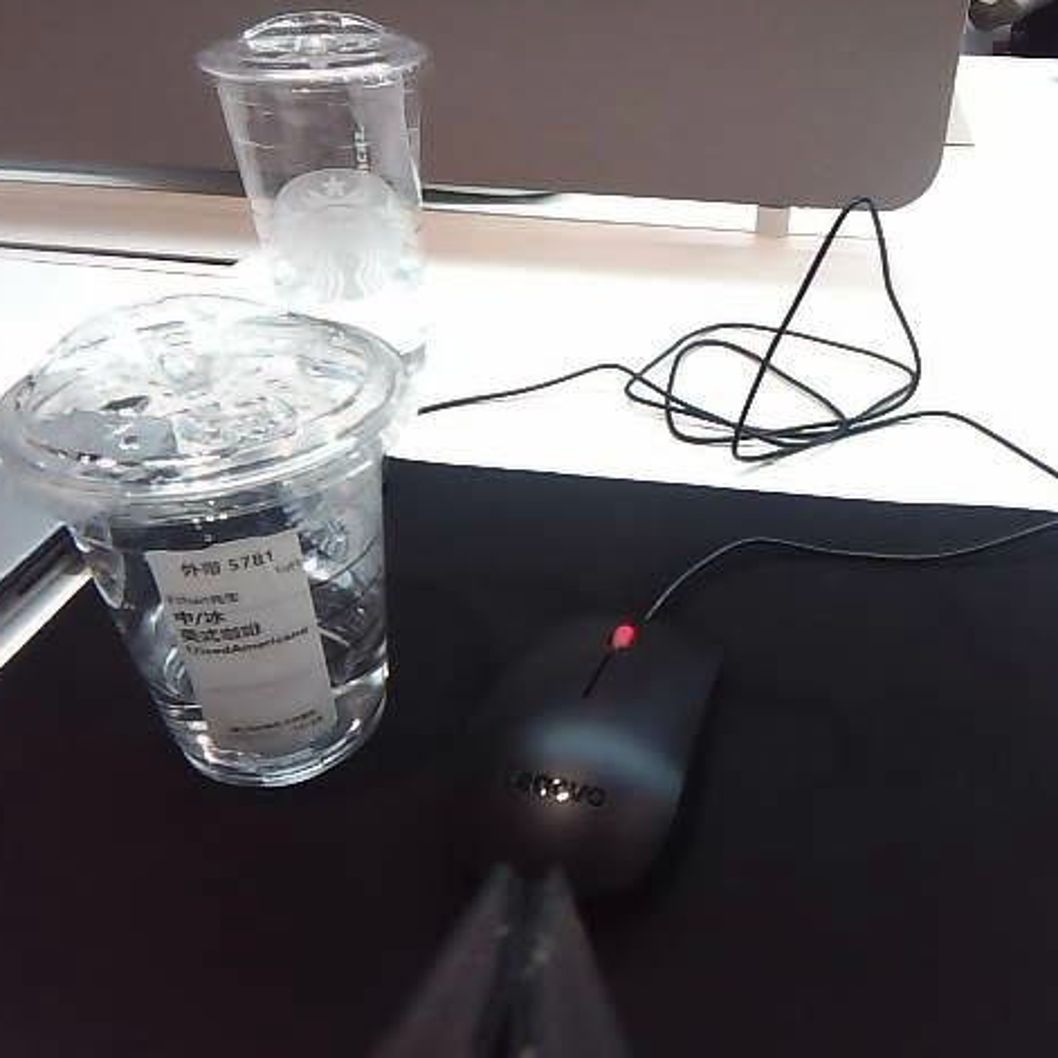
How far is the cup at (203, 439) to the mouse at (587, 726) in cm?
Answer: 11.4 cm
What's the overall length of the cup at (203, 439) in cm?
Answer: 12.5 cm
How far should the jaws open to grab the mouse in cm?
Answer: 5.7 cm
